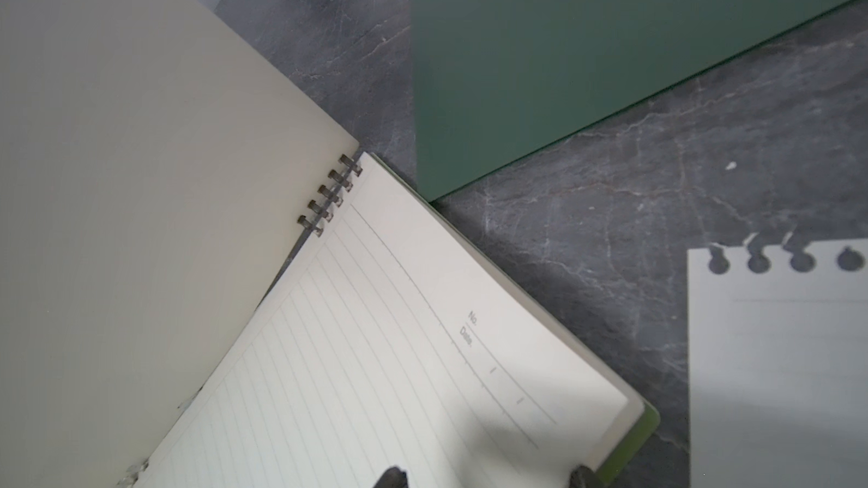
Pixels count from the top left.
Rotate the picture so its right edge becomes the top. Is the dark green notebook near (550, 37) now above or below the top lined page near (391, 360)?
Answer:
Above
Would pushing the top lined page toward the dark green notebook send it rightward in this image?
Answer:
Yes
